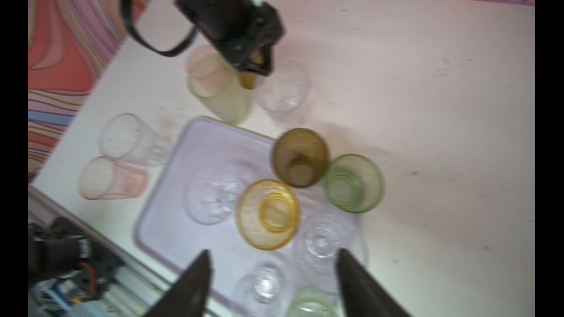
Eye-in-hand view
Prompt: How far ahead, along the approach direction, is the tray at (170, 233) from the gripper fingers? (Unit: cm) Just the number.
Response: 18

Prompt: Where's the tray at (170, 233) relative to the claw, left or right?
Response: left

